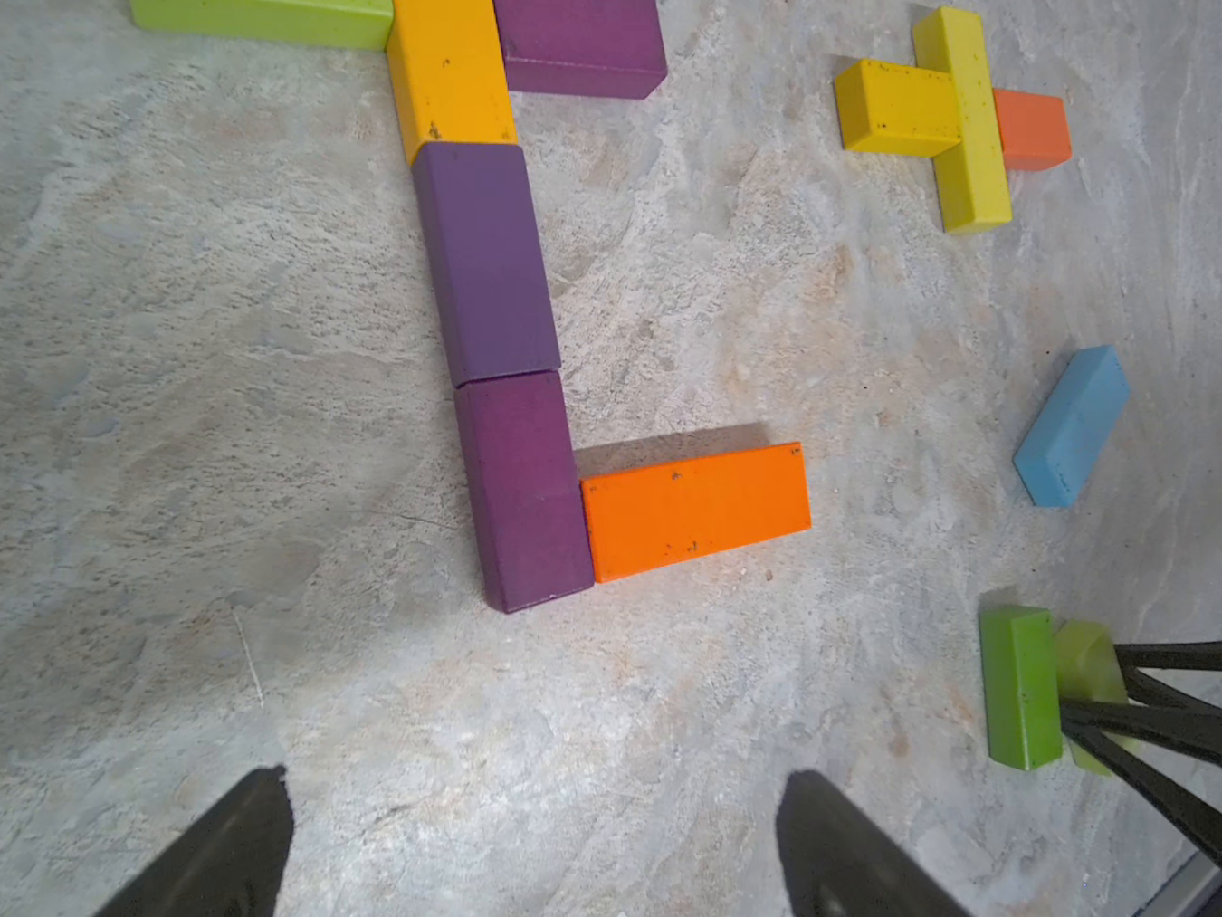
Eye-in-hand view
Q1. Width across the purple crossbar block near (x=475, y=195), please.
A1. Around 30 mm.

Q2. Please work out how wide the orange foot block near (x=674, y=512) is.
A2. Around 27 mm.

